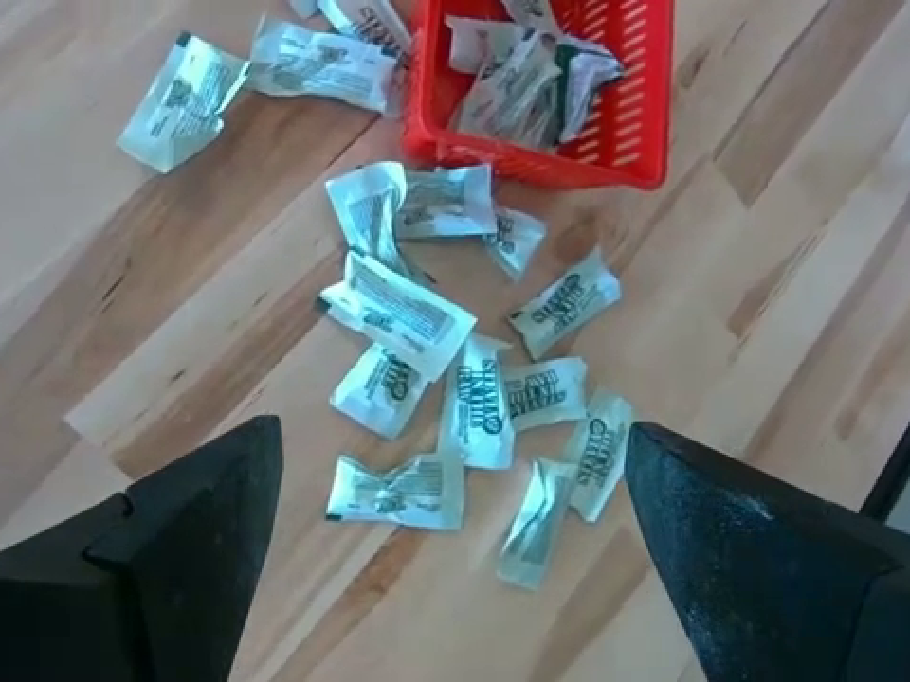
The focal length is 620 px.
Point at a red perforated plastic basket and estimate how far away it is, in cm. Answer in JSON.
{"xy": [617, 152], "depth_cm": 28.2}
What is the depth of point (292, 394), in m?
0.258
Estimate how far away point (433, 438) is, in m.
0.278
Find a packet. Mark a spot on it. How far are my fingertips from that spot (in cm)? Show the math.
Where the fingertips would meet: at (465, 453), depth ≈ 11.0 cm
Packet: at (173, 125), depth ≈ 24.2 cm
Ahead = object depth - fingertip depth = 24.2 - 11.0 = 13.2 cm
Right of the fingertips ≈ -10.3 cm
Down from the fingertips ≈ -10.6 cm
Total distance = sqrt(ahead^2 + right^2 + down^2) = sqrt(13.2^2 + (-10.3)^2 + (-10.6)^2) = 19.8 cm
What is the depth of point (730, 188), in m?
0.349
